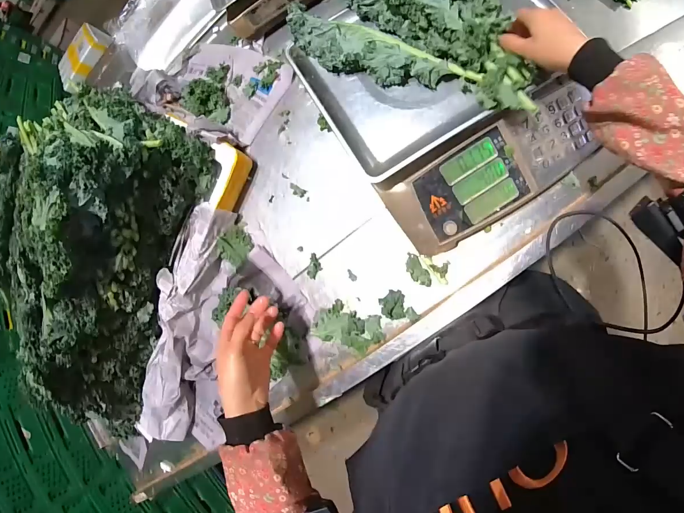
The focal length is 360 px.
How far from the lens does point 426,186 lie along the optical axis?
40.6 centimetres

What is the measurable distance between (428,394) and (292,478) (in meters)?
0.205

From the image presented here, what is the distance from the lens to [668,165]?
6.93 inches

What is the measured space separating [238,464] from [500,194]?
0.440 meters

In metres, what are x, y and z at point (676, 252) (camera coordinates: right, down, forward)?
(0.293, -0.005, 0.210)

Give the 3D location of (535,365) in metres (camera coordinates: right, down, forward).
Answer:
(0.135, 0.079, 0.217)

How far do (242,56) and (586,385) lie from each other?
71.0cm

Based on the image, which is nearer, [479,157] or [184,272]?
[479,157]

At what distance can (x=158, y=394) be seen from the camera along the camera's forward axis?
54.4cm

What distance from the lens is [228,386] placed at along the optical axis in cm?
36.8

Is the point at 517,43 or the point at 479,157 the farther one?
the point at 479,157

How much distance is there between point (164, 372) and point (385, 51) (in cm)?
59.1

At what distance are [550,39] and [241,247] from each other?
49.8 cm

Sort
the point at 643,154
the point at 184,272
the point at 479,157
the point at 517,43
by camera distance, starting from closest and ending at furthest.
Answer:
the point at 643,154, the point at 517,43, the point at 479,157, the point at 184,272

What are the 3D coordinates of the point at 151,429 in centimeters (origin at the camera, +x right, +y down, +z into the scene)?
(-38.7, 32.2, 55.6)

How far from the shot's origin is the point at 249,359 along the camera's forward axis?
0.412 metres

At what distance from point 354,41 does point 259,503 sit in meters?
0.535

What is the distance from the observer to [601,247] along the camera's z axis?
3.478 feet

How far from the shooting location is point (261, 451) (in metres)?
0.327

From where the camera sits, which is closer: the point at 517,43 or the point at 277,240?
the point at 517,43

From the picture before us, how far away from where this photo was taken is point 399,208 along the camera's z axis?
420mm

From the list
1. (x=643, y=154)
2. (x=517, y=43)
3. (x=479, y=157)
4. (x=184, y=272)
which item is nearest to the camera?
(x=643, y=154)

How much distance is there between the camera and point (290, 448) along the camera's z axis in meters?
0.352
